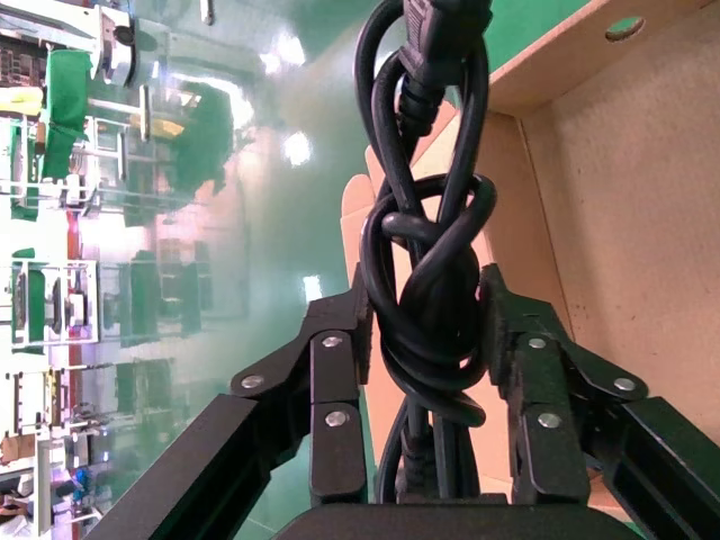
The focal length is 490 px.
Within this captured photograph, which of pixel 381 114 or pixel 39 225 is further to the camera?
pixel 39 225

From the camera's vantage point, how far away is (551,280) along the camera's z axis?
301 millimetres

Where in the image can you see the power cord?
(432, 214)

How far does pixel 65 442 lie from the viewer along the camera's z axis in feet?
18.21

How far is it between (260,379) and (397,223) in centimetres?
5.7

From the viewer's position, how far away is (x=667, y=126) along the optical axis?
0.25 meters

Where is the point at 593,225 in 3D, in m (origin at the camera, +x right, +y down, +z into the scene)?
(0.139, -0.026, 0.281)

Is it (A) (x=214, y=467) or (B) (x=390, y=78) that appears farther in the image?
(B) (x=390, y=78)

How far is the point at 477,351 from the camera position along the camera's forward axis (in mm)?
145

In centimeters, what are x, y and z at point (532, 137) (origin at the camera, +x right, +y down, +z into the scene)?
(11.4, -8.7, 31.5)

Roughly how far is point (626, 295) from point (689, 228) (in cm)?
4.8

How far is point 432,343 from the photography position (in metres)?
0.14

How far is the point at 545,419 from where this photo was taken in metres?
0.09

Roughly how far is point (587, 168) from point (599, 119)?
0.092 ft

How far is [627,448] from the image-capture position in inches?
3.78

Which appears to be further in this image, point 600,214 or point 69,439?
point 69,439

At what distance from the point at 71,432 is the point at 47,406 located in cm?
38.4

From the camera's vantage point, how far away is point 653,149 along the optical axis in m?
0.25
